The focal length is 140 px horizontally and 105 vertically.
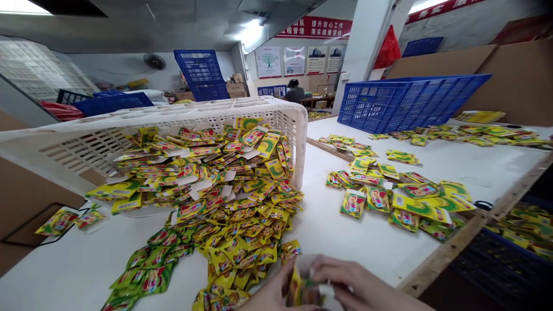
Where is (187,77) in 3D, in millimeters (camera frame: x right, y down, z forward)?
(-1037, -1303, 1698)

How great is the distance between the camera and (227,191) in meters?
0.484

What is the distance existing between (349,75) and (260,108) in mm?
1928

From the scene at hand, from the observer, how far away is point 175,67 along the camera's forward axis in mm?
4169

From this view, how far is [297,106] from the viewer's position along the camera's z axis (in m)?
0.283

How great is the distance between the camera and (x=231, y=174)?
19.15 inches

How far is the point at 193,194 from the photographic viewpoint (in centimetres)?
43.7

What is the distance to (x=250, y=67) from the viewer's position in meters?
3.862

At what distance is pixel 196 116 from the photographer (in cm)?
26.5

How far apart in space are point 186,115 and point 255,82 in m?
5.081

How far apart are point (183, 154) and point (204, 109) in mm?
209

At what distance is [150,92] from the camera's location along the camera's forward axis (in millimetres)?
2809

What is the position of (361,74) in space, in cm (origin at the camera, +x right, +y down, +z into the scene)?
(97.0, -113.8, 144.1)

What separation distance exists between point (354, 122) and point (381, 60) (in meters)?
0.888

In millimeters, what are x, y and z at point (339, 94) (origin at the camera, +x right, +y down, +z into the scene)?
(887, -1035, 1742)

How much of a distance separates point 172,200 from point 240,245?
33.8 cm

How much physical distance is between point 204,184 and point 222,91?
2085 mm

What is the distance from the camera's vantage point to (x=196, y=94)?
1.962m
